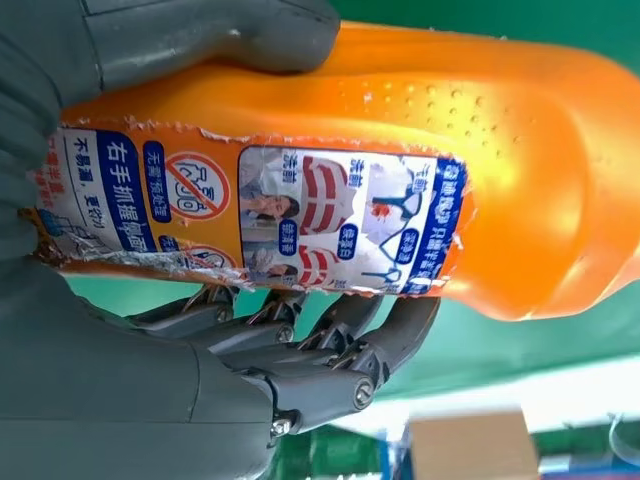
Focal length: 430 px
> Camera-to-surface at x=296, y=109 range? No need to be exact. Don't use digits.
four inches
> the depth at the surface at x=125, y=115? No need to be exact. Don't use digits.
four inches
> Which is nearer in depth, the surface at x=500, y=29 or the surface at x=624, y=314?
the surface at x=500, y=29
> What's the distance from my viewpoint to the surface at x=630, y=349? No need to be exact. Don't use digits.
seventeen inches
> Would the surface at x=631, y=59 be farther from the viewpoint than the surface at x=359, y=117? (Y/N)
Y
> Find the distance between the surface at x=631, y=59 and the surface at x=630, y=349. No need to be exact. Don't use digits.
fifteen inches
